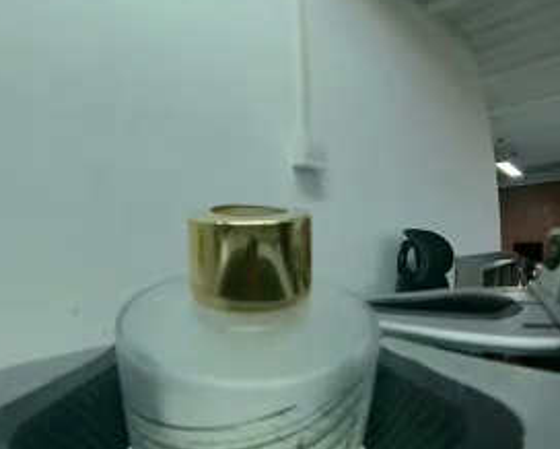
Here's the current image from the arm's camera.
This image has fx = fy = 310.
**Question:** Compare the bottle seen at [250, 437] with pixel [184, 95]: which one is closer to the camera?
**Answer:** bottle seen at [250, 437]

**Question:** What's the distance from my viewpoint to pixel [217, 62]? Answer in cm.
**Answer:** 64.2

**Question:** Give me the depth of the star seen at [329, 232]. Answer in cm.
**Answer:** Not in frame

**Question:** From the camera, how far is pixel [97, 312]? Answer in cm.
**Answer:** 46.6

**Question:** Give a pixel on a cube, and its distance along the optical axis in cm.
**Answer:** Can't see any cube

